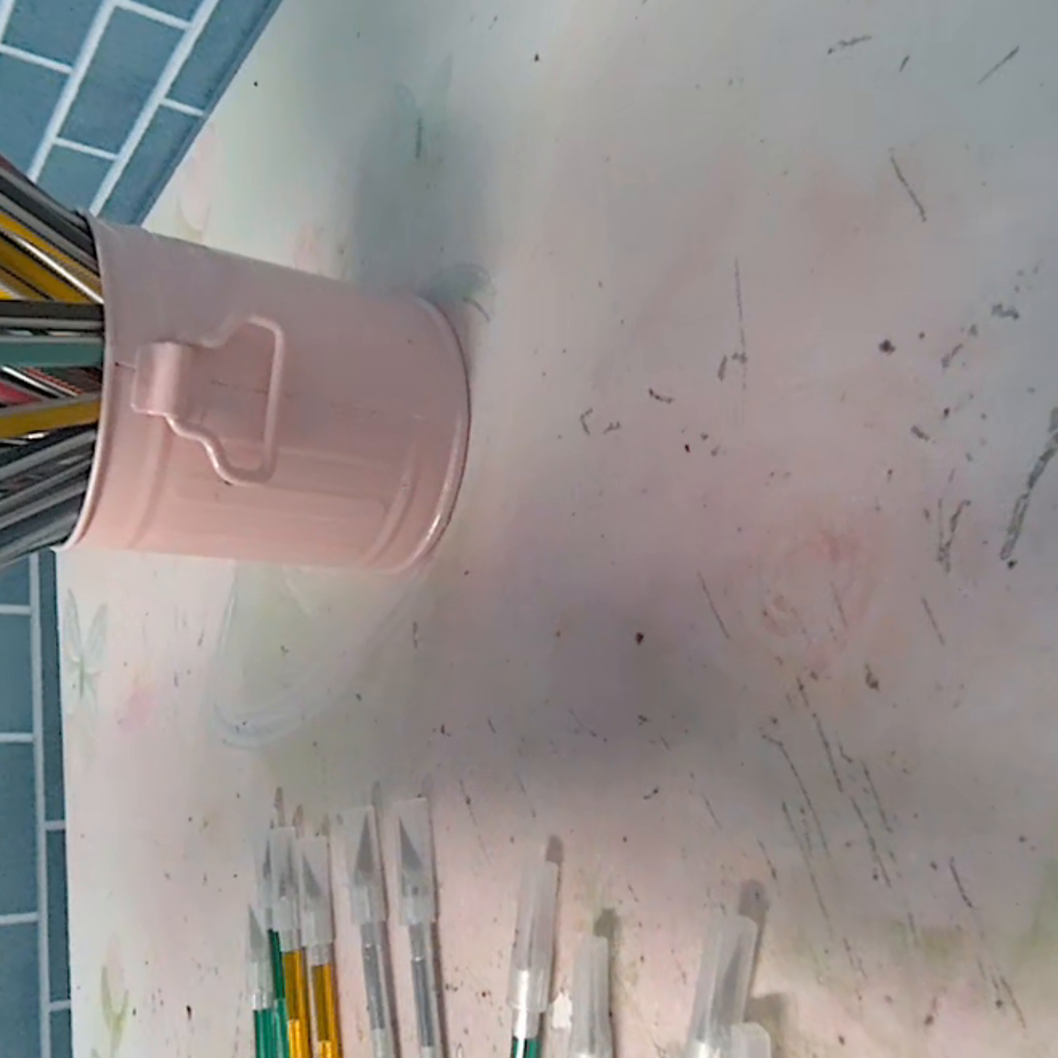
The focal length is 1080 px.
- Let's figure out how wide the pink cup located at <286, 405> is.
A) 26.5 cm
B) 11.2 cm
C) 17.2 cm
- B
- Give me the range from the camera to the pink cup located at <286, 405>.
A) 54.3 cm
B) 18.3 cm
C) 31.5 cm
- C
